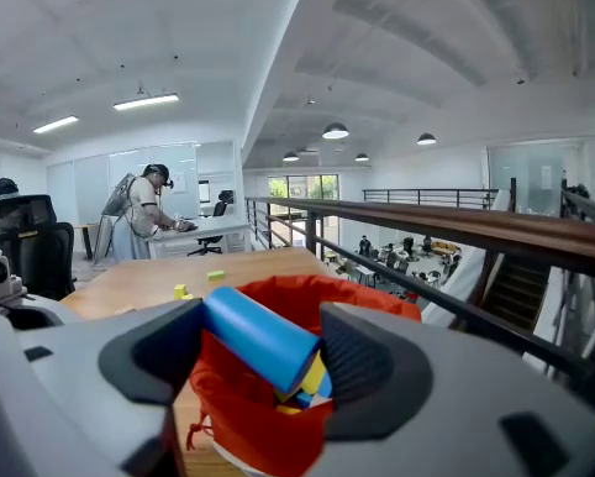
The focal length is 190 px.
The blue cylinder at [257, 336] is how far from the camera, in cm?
7.8
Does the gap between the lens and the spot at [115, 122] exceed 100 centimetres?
Yes
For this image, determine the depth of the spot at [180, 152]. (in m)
3.266
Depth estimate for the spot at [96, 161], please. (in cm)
250.5
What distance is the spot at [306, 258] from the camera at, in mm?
809
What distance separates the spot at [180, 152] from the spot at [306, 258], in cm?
403.6
